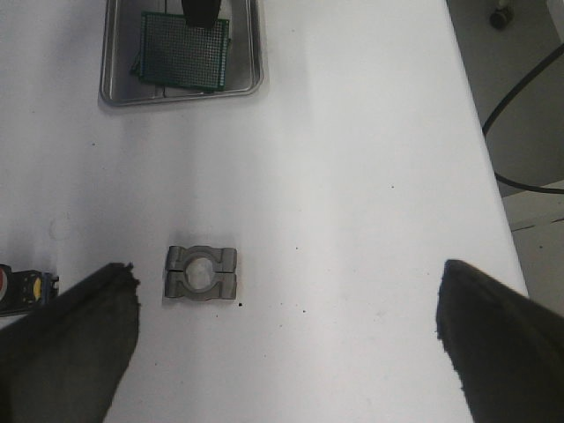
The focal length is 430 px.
Looking through the camera, pixel (494, 198) is about 353 mm away.
Between pixel (441, 89) and pixel (55, 378), the one that lies farther from the camera is pixel (441, 89).
Seen from the camera, of pixel (104, 362) and pixel (176, 234) the further one is pixel (176, 234).
The estimated distance from pixel (364, 340) to pixel (176, 234) is 168 mm.
Seen from the camera, pixel (364, 340) lies at a depth of 321 mm.
Pixel (494, 198) and pixel (55, 378) sit about 351 mm from each other.
Seen from the camera, pixel (99, 256) lies at a depth of 353 mm.
